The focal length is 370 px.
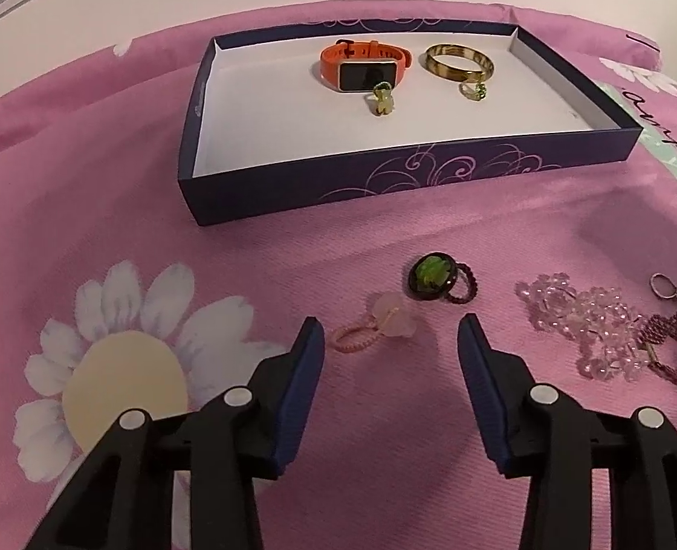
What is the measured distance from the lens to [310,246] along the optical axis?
17.1 centimetres

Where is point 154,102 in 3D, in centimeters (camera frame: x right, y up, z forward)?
(-15.5, 13.2, 25.2)

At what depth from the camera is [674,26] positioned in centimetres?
33.9

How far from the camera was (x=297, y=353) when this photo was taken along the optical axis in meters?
0.105

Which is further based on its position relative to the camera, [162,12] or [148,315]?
[162,12]

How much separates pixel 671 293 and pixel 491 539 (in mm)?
155

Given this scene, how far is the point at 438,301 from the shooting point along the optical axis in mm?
151

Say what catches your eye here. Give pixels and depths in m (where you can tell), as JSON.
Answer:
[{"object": "smooth gold-and-brown bangle", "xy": [459, 65]}, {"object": "shallow rectangular cardboard tray", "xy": [411, 180], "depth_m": 0.184}, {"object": "frosted flower", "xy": [381, 325], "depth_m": 0.146}]

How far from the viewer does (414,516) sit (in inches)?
4.00

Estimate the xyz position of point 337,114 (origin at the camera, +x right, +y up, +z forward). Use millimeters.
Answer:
(-2, 104, 228)

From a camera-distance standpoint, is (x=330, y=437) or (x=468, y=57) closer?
(x=330, y=437)

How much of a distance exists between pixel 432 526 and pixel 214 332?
4.29 inches

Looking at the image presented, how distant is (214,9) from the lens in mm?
290

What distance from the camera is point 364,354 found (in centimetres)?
13.9

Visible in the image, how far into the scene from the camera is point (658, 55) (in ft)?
1.193

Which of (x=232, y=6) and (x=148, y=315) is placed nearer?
(x=148, y=315)

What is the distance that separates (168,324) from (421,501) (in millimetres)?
120

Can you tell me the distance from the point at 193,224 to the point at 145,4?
0.281 m
